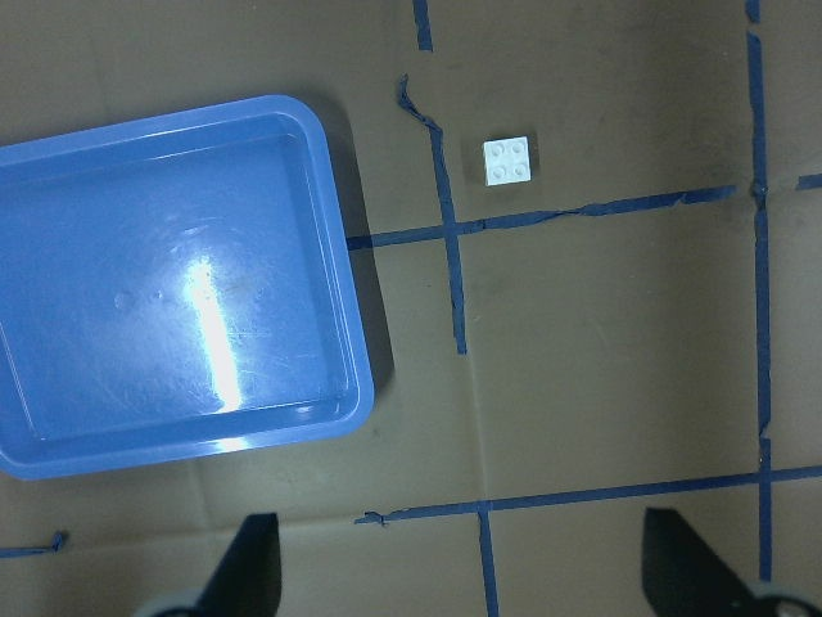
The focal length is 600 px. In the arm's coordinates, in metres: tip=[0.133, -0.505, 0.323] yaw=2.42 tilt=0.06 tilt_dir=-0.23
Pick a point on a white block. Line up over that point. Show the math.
White block: at (506, 160)
Going straight down, the gripper lands at: (449, 324)
Offset right in the image ≈ 0.043 m
Offset up in the image ≈ 0.126 m
Image right, in the arm's axes = (cos(yaw), sin(yaw)) = (cos(2.42), sin(2.42)) = (-0.751, 0.661)
Image up, in the arm's axes = (-sin(yaw), cos(yaw)) = (-0.661, -0.751)
Move = offset right × image right + offset up × image up = 0.043 × (-0.751, 0.661) + 0.126 × (-0.661, -0.751) = (-0.116, -0.066) m
New position = tip + move = (0.133, -0.505) + (-0.116, -0.066) = (0.017, -0.571) m
Distance to move = √((-0.116)² + (-0.066)²) = 0.133 m
Lined up already (within 0.02 m)? 0.133 ≥ 0.02, so no
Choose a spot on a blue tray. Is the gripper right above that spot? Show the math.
Blue tray: at (181, 315)
Going straight down, the gripper lands at: (449, 324)
Offset right in the image ≈ -0.220 m
Offset up in the image ≈ 0.010 m
Image right, in the arm's axes = (cos(yaw), sin(yaw)) = (cos(2.42), sin(2.42)) = (-0.751, 0.661)
Image up, in the arm's axes = (-sin(yaw), cos(yaw)) = (-0.661, -0.751)
Move = offset right × image right + offset up × image up = -0.220 × (-0.751, 0.661) + 0.010 × (-0.661, -0.751) = (0.159, -0.153) m
New position = tip + move = (0.133, -0.505) + (0.159, -0.153) = (0.292, -0.658) m
Distance to move = √(0.159² + (-0.153)²) = 0.221 m
Lined up (within 0.02 m)? 0.221 ≥ 0.02, so no
